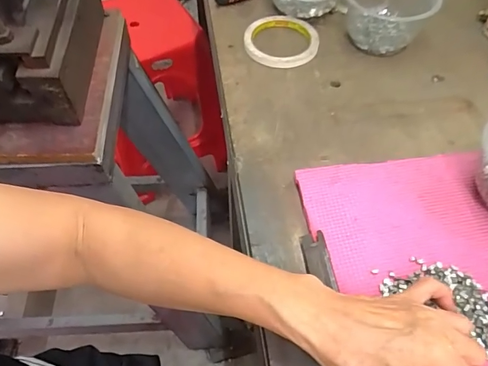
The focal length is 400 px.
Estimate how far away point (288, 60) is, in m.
0.52
